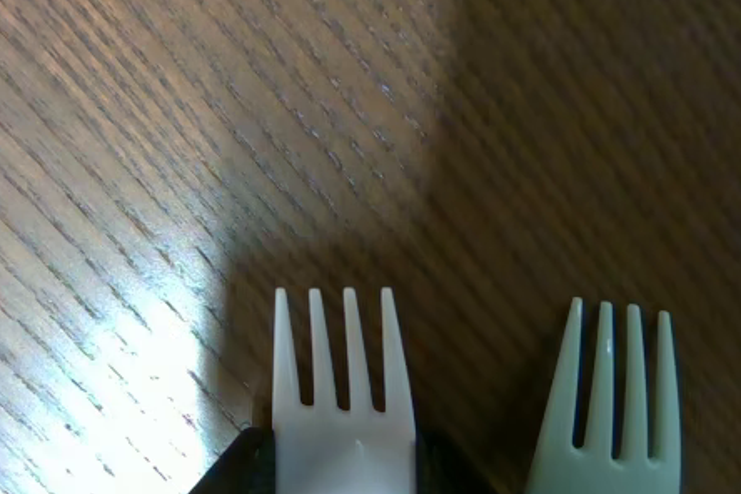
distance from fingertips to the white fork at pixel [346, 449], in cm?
0.4 centimetres
